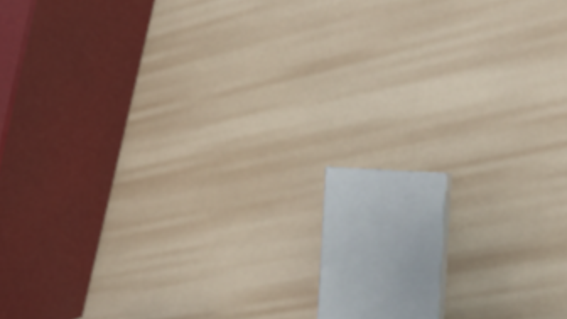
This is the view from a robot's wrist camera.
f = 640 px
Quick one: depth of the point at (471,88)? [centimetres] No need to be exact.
~16 cm
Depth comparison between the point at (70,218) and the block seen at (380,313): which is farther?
the point at (70,218)
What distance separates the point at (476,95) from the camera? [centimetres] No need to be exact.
~16 cm
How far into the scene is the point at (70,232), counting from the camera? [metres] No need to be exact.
~0.17 m
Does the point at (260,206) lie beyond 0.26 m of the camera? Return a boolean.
false
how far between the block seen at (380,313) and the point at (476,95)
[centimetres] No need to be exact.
~6 cm
